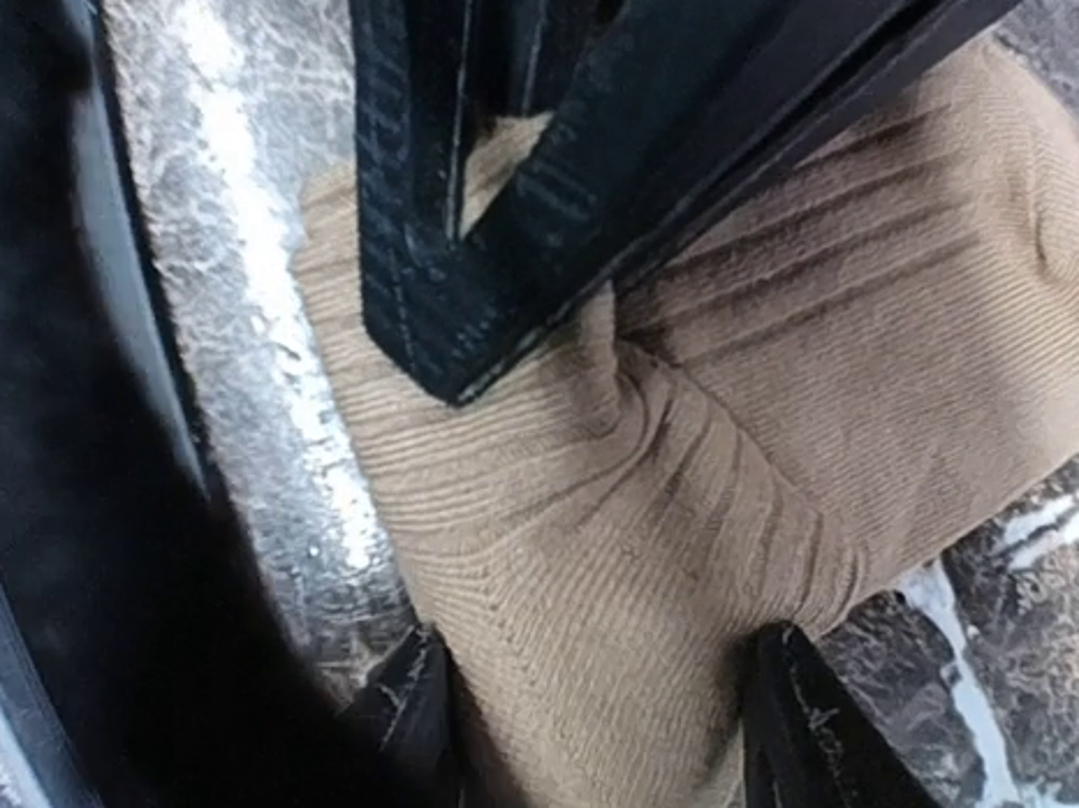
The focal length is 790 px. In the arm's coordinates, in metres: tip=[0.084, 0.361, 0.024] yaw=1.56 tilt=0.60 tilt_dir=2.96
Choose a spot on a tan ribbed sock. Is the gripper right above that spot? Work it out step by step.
Tan ribbed sock: at (749, 438)
Going straight down, the gripper lands at: (599, 700)
Gap right in the picture ≈ 0.020 m
Gap up in the picture ≈ 0.034 m
Picture right, in the arm's axes = (cos(yaw), sin(yaw)) = (cos(1.56), sin(1.56)) = (0.011, 1.000)
Picture up, in the arm's axes = (-sin(yaw), cos(yaw)) = (-1.000, 0.011)
Move = gap right × picture right + gap up × picture up = 0.020 × (0.011, 1.000) + 0.034 × (-1.000, 0.011) = (-0.034, 0.020) m
New position = tip + move = (0.084, 0.361) + (-0.034, 0.020) = (0.050, 0.381) m
Length of the move = √((-0.034)² + 0.020²) = 0.039 m
Lined up (within 0.02 m)? 0.039 ≥ 0.02, so no
